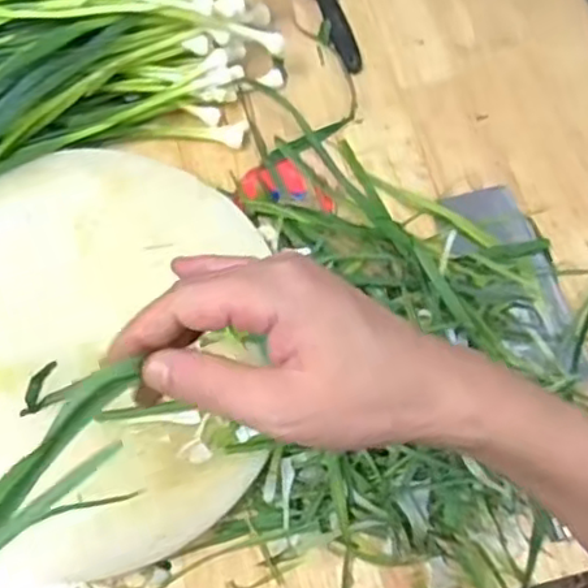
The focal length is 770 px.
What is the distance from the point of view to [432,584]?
63.8 centimetres

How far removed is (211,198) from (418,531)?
0.334 metres

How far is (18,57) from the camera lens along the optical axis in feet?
2.197

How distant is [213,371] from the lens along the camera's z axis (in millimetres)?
311

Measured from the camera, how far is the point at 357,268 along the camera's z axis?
0.679m

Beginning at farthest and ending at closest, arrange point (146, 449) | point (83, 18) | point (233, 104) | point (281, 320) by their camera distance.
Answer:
point (233, 104) > point (83, 18) > point (146, 449) > point (281, 320)

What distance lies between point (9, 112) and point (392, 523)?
0.483 m

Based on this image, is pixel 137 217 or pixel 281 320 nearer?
pixel 281 320

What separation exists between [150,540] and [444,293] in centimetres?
31.3

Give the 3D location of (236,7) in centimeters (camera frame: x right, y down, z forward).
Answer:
(-5.3, -26.3, 70.1)

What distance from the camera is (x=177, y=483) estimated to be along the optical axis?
61.6cm

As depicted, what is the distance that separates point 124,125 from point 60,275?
0.572 ft

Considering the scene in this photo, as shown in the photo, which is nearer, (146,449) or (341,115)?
(146,449)

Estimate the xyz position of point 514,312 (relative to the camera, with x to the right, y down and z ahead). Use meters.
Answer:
(0.196, 0.016, 0.705)

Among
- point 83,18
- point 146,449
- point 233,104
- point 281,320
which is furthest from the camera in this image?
point 233,104

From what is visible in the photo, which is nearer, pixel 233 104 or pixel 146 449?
pixel 146 449

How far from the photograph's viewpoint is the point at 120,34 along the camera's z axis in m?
0.695

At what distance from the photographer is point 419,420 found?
0.309 meters

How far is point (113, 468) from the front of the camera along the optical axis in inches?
23.92

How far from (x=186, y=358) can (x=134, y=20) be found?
47.8 cm

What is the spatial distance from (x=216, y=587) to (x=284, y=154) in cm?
39.9

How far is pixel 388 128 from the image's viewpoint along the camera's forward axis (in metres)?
0.782

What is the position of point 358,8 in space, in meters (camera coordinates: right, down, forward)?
(0.068, -0.303, 0.819)
